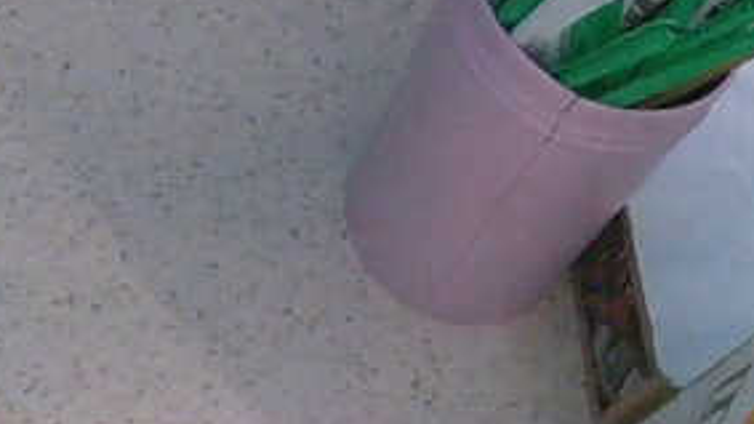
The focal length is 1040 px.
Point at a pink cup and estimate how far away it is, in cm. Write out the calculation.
Location: (478, 164)
Endpoints: (395, 94), (607, 217)
Size in the image = √((607 - 395)² + (217 - 94)²) = 245 px
Physical size ≈ 9.2 cm
Distance from the camera = focal length × physical size / size in the image = 1040 × 9.2 / 245 = 39.1 cm
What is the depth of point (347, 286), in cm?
44.6
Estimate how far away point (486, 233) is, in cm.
39.4
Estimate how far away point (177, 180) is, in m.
0.445
